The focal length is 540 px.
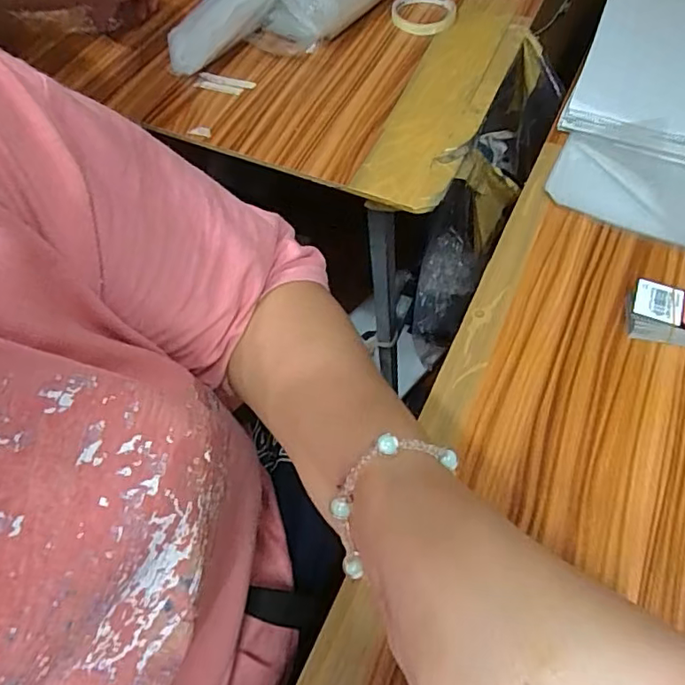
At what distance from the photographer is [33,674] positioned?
19.7cm

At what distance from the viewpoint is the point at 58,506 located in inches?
8.02

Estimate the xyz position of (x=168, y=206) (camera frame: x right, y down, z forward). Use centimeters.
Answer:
(-8.3, -6.7, 25.2)

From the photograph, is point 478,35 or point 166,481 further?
point 478,35

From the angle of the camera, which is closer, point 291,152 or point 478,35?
point 291,152

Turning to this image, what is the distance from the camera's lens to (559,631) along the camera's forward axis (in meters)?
0.125

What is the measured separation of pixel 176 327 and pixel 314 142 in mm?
367

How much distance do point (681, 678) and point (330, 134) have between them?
54.7cm

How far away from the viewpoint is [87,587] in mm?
207

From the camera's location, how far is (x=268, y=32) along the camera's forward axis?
65.7 cm

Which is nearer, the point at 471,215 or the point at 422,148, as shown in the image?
the point at 422,148

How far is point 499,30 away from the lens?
25.03 inches

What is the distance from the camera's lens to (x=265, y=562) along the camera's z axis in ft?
1.488

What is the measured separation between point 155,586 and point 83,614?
43mm

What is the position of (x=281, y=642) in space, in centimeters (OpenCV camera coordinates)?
(-4.4, 21.8, 43.6)

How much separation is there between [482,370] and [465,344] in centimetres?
2.6

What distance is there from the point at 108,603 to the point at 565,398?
322mm

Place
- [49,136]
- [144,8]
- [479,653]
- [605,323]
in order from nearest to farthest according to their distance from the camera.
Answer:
1. [479,653]
2. [49,136]
3. [605,323]
4. [144,8]

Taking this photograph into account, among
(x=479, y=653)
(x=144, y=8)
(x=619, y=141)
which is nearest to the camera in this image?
(x=479, y=653)

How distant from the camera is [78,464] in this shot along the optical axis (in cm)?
20.9

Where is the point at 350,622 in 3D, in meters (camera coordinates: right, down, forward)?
(0.006, 0.164, 0.350)

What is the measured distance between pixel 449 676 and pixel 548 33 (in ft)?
4.401

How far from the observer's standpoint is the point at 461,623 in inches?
5.06
